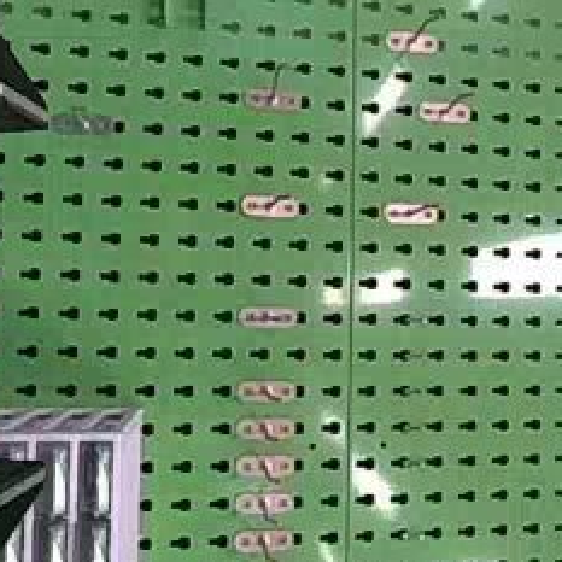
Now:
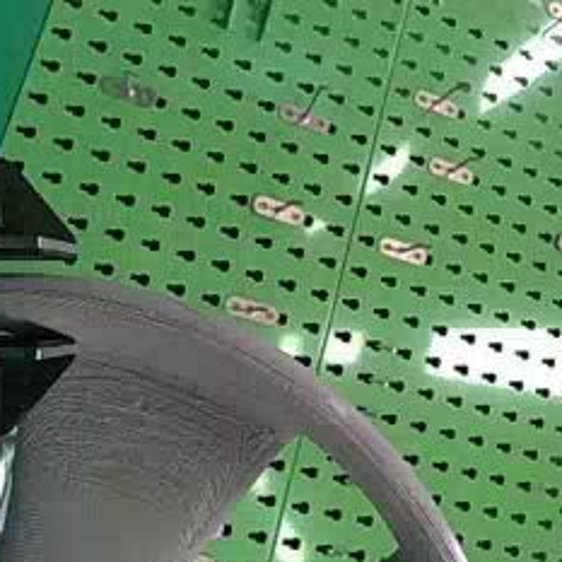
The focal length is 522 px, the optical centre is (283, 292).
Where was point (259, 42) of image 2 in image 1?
[204, 30]
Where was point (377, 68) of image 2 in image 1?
[338, 21]
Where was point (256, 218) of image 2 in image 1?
[249, 220]
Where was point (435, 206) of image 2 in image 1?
[435, 155]
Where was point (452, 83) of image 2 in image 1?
[424, 14]
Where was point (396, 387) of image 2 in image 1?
[436, 355]
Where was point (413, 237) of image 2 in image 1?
[419, 195]
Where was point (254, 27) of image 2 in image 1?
[195, 16]
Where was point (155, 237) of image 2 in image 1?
[151, 269]
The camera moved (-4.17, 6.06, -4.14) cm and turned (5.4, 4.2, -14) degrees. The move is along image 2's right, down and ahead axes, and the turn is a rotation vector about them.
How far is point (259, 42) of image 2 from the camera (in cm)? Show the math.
Match in image 1: (204, 30)
Lens distortion: small
With the camera's turn undone = (204, 30) rotated by (-5.4, -4.2, 14) degrees = (227, 71)
Disparity in x = 227 - 259 = -32 px
Pixels from centre = 227 - 283 = -56 px
Depth = (focal length * move right - pixels from centre * move ahead) / disparity = (522 * (-4.17) - (-56) * (-4.14)) / (-32) = (-2176.74 - 231.84) / (-32) = -2408.58 / (-32) = 75.3 cm
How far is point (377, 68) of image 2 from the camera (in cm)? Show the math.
Match in image 1: (338, 21)
Lens distortion: small
With the camera's turn undone = (338, 21) rotated by (-5.4, -4.2, 14) degrees = (353, 98)
Disparity in y = 98 - 68 = 30 px
Pixels from centre = 98 - 292 = -194 px
Depth = (focal length * move down - pixels from centre * move ahead) / disparity = (522 * 6.06 - (-194) * (-4.14)) / 30 = (3163.32 - 803.16) / 30 = 2360.16 / 30 = 78.7 cm
